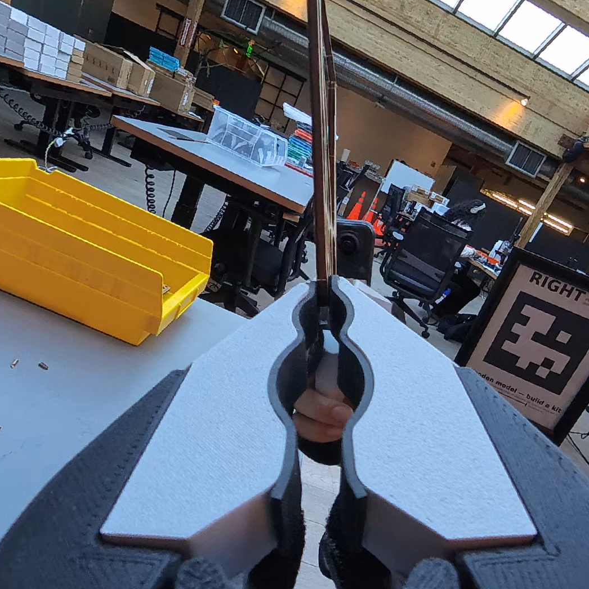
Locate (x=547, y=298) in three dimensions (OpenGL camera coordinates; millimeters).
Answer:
(457, -9, -781)

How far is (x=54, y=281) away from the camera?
0.53m

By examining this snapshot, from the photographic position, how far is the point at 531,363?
81.2 centimetres

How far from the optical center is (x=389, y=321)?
4.30 inches

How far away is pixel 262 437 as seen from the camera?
0.260 ft

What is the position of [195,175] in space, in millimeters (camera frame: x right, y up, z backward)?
(-361, 441, -1779)

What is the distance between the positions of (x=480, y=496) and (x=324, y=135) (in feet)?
0.33

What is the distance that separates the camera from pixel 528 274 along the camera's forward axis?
0.79 metres

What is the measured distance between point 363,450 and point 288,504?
0.01 metres

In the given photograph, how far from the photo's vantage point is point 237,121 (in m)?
2.42

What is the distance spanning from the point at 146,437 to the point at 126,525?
0.02 metres

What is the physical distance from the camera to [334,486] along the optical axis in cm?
47.7

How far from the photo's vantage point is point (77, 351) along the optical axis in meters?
0.50

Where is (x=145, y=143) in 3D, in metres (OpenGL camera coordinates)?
(-0.557, 0.570, -1.830)

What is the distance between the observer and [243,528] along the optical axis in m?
0.07
